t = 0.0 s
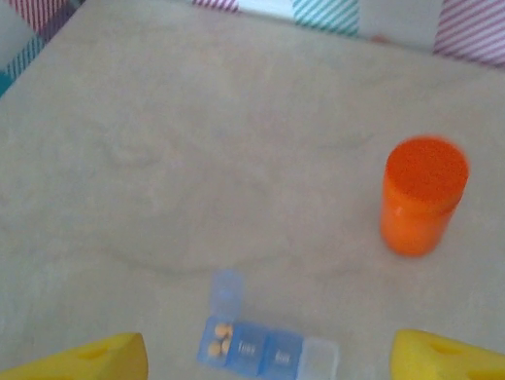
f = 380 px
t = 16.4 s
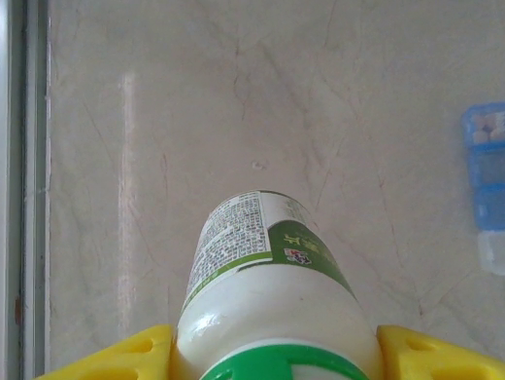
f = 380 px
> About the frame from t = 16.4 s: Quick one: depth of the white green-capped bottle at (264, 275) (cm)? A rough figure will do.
8 centimetres
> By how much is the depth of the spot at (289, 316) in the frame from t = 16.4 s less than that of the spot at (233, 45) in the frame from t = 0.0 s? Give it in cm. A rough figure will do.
43 centimetres
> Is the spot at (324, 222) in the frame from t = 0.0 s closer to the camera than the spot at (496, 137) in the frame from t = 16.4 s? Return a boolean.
false
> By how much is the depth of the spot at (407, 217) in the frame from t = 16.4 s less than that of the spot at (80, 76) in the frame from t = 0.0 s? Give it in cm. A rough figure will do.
29 centimetres
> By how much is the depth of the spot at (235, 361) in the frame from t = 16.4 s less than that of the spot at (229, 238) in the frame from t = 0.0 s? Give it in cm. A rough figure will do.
31 centimetres
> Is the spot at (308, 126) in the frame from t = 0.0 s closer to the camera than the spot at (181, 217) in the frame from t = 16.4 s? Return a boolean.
false
